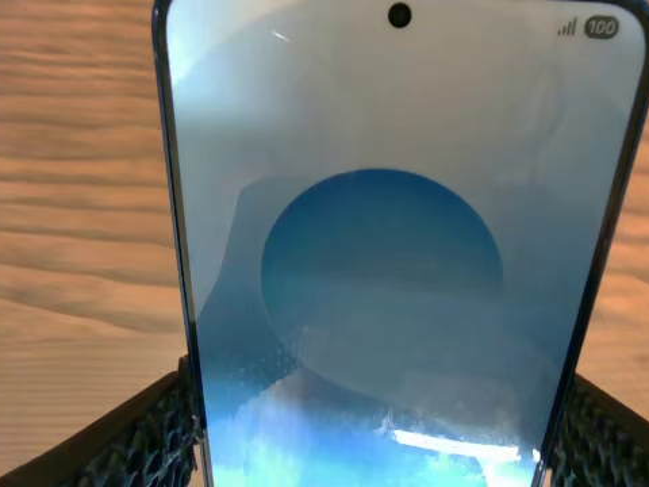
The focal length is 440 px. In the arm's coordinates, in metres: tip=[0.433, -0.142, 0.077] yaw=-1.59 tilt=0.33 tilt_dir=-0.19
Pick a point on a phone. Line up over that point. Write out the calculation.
Phone: at (402, 135)
Spot straight below the gripper: (371, 399)
Error right in the image ≈ 0.004 m
Error up in the image ≈ 0.054 m
Image right, in the arm's axes = (cos(yaw), sin(yaw)) = (cos(-1.59), sin(-1.59)) = (-0.019, -1.000)
Image up, in the arm's axes = (-sin(yaw), cos(yaw)) = (1.000, -0.019)
Move = error right · image right + error up · image up = 0.004 · (-0.019, -1.000) + 0.054 · (1.000, -0.019) = (0.054, -0.005) m
Target = tip + move = (0.433, -0.142) + (0.054, -0.005) = (0.487, -0.147) m
Length of the move = √(0.054² + (-0.005)²) = 0.054 m
Lined up before the move (within 0.02 m)? 0.054 ≥ 0.02, so no
